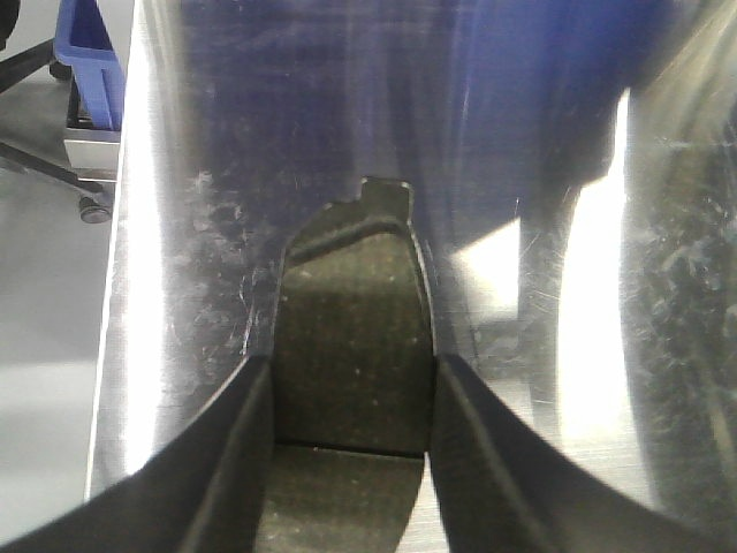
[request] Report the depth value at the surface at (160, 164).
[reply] Approximately 306 mm
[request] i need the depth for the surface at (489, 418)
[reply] Approximately 91 mm
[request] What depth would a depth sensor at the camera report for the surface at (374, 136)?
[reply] Approximately 328 mm
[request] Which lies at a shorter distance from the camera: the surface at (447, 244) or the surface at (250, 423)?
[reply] The surface at (250, 423)
